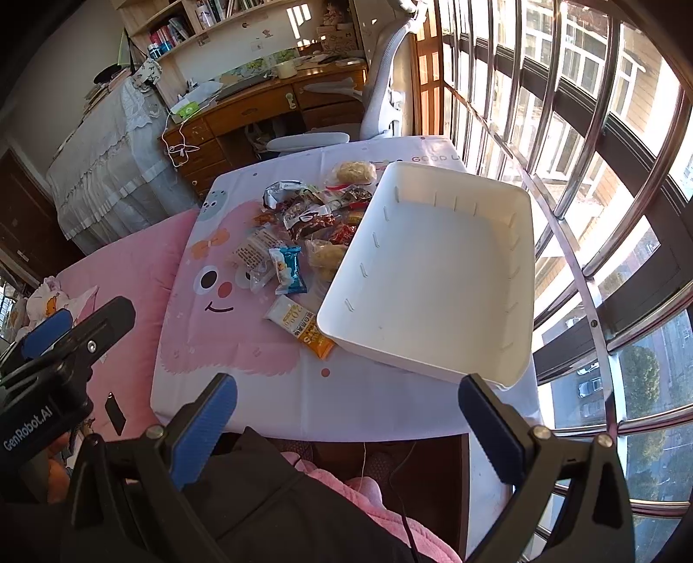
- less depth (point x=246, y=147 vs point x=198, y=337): Point x=198, y=337
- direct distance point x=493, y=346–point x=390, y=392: 15.8 cm
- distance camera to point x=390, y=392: 33.2 cm
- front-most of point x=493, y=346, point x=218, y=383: Point x=218, y=383
